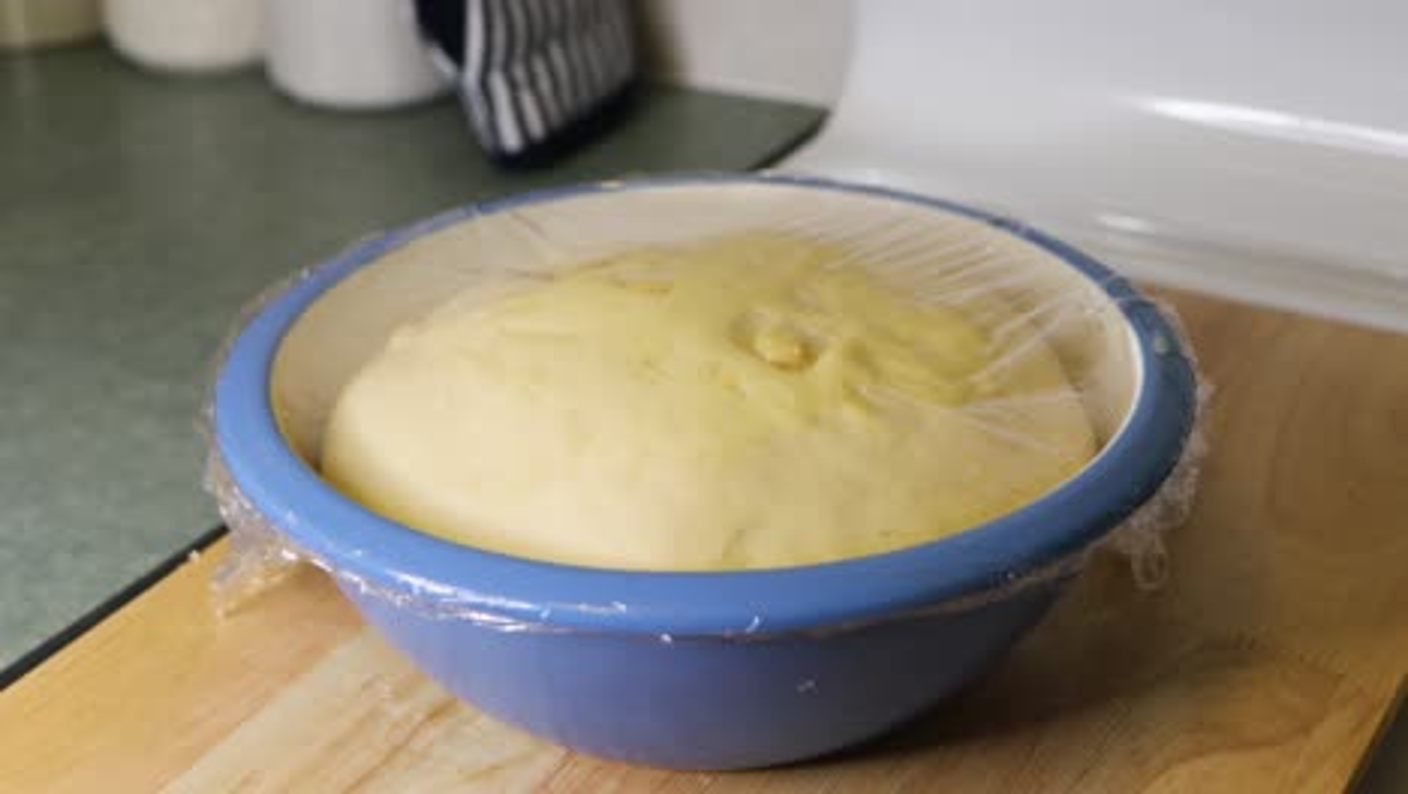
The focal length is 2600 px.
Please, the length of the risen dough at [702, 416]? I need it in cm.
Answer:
23.5 cm.
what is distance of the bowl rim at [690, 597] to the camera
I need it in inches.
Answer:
28.5 in.
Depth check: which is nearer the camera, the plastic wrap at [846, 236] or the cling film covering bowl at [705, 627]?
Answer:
The cling film covering bowl.
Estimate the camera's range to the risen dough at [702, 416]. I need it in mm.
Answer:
798 mm.
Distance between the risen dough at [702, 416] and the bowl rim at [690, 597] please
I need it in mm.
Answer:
89 mm.
